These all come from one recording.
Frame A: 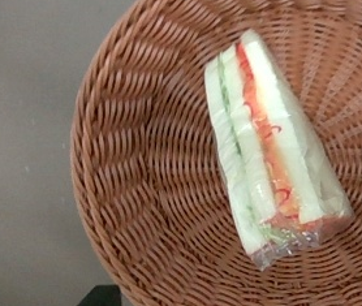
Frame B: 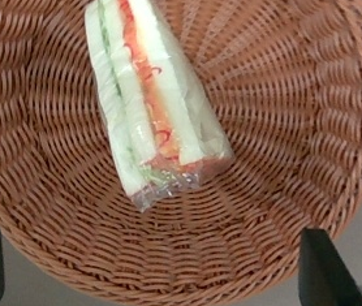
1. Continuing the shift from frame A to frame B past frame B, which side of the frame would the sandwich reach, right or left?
Left
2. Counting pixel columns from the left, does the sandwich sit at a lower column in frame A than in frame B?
No
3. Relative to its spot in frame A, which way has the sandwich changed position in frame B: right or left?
Left
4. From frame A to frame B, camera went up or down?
Down
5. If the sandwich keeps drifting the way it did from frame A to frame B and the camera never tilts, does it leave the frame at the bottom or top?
Top
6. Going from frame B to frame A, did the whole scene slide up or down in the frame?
Down
